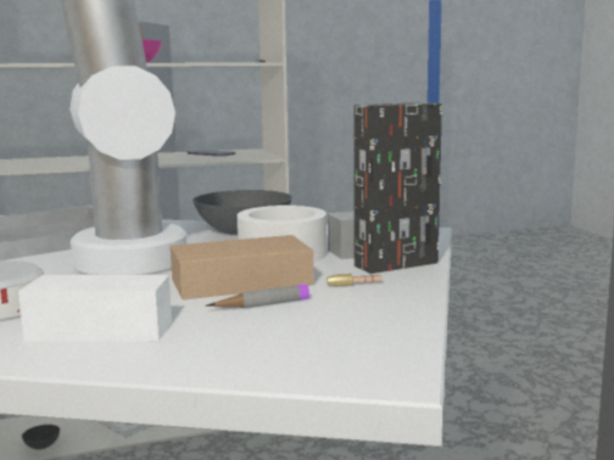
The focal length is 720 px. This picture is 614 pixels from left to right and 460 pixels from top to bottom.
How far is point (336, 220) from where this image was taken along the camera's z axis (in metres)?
0.81

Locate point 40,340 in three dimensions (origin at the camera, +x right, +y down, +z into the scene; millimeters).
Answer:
(-211, 87, 585)

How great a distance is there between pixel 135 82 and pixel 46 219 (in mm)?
365

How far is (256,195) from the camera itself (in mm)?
1017

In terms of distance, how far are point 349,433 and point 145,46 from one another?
1693mm

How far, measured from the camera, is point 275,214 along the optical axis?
865 mm

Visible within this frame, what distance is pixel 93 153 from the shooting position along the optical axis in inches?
29.96

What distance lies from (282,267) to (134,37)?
278 millimetres

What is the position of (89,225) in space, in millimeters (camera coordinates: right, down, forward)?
(-294, -6, 998)

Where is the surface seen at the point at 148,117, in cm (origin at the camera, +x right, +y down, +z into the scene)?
(-16.0, -11.3, 73.9)

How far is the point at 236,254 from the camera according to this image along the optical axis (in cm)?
69.3

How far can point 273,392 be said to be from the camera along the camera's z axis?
483 mm

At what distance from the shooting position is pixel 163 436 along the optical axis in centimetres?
218.5

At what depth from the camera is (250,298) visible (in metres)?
0.65

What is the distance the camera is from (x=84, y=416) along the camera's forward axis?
513mm
